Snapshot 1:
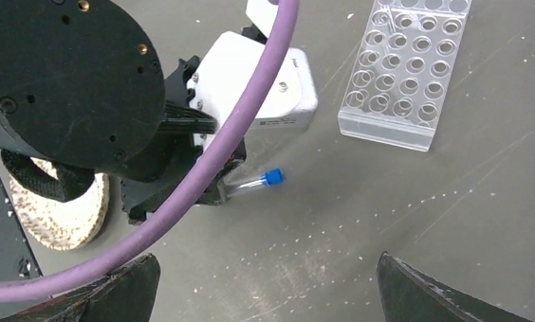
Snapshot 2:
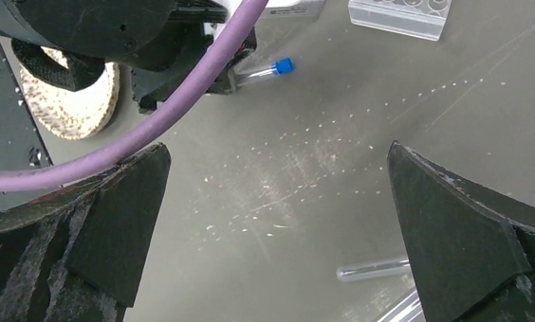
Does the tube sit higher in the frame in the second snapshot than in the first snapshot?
yes

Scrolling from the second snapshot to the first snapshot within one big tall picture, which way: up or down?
up

